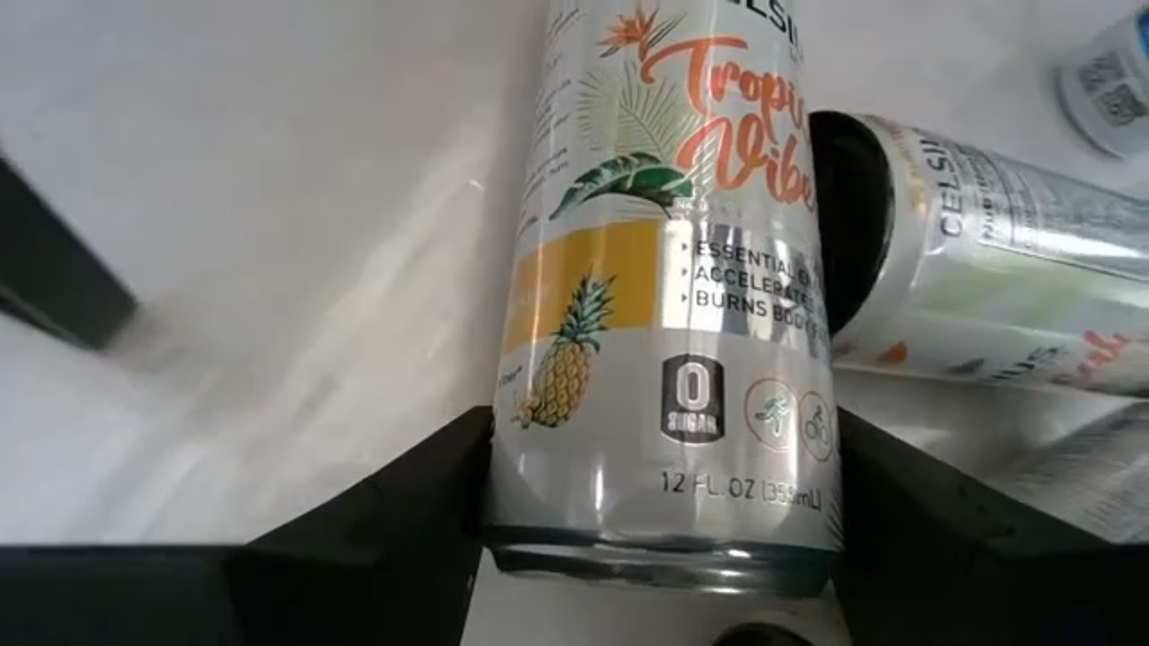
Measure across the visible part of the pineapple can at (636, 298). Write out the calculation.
Actual size ≈ 5.2 cm
Edges: (508, 298), (823, 298)
Apparent size = 823 - 508 = 315 px
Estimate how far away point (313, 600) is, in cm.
5.1
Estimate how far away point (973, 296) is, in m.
0.115
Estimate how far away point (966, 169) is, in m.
0.119
